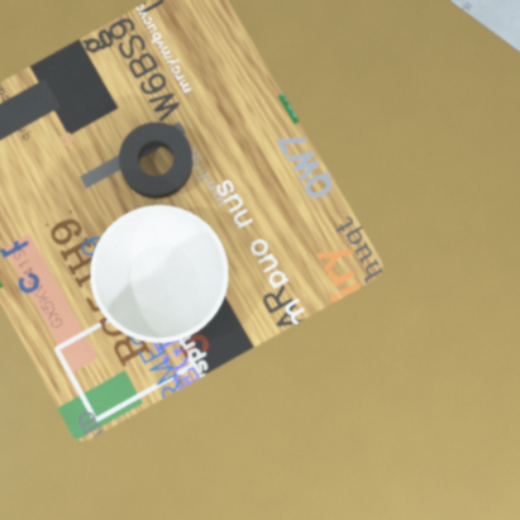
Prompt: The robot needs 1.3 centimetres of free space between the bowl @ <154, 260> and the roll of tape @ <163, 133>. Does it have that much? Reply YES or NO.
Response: YES.

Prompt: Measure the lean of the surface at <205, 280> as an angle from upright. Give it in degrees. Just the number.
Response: 54

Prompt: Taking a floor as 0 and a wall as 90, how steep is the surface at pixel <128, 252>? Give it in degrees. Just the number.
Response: 33

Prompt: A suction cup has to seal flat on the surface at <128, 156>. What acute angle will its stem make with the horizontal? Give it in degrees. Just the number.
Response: 90

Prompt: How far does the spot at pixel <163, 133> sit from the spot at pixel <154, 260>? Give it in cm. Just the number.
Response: 11.3

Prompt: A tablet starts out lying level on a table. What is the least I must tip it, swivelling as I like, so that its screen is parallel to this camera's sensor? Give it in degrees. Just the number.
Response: 9

